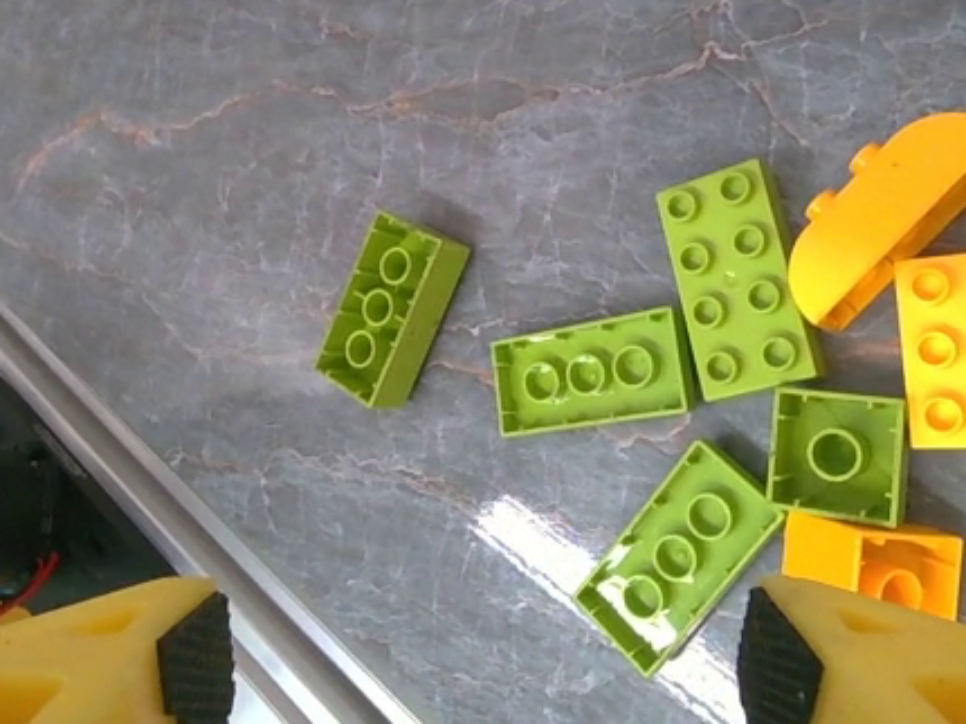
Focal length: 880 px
Reading the photo as a north-up map, which of the orange lego seen at (913, 181) or the green brick seen at (708, 522) would you reach first when walking in from its northern edge? the orange lego
From the camera's perspective, is 'to the left of the green brick seen at (708, 522)' a wrong description of where the orange lego seen at (913, 181) is? yes
If a robot mixed up left and right and fetched what it thought was the left one of the orange lego seen at (913, 181) and the green brick seen at (708, 522) in this image, which would it bring, the orange lego seen at (913, 181) or the green brick seen at (708, 522)? the orange lego
